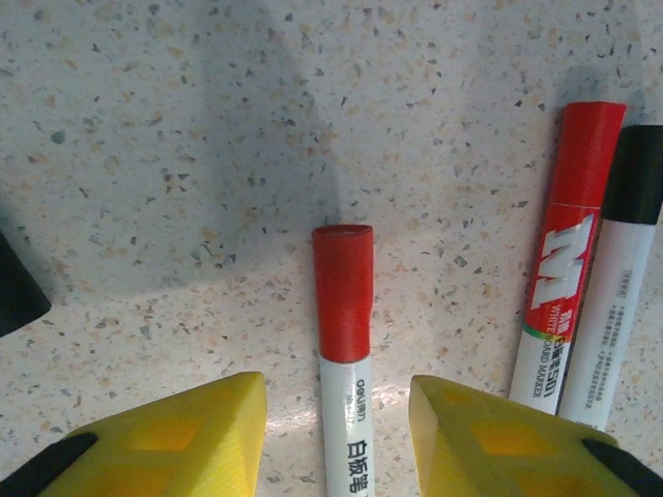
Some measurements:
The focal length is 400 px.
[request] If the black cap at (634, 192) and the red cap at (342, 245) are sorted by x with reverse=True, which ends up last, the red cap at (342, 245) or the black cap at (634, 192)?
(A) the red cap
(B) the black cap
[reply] A
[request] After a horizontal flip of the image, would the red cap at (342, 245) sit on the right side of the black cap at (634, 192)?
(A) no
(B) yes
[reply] B
